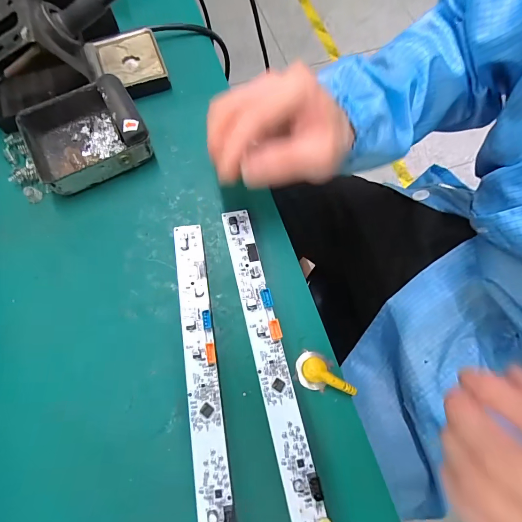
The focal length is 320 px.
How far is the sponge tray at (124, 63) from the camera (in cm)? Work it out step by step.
Endpoints: (88, 58), (155, 38)
True size ≈ 6.8 cm
Size in pixels = sqrt((155 - 88)^2 + (58 - 38)^2) = 70 px
Distance = focal length * true size / size in pixels = 320 * 6.8 / 70 = 31.1 cm
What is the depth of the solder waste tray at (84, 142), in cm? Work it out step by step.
Endpoints: (31, 159), (139, 112)
True size ≈ 10.0 cm
Size in pixels = sqrt((139 - 31)^2 + (159 - 112)^2) = 118 px
Distance = focal length * true size / size in pixels = 320 * 10.0 / 118 = 27.1 cm
